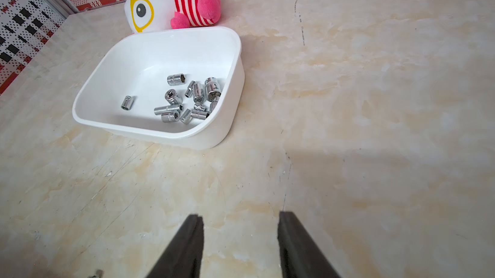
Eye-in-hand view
<question>Quick one: fingertip distance to the white storage box at 222,130 in mm?</question>
<answer>159 mm</answer>
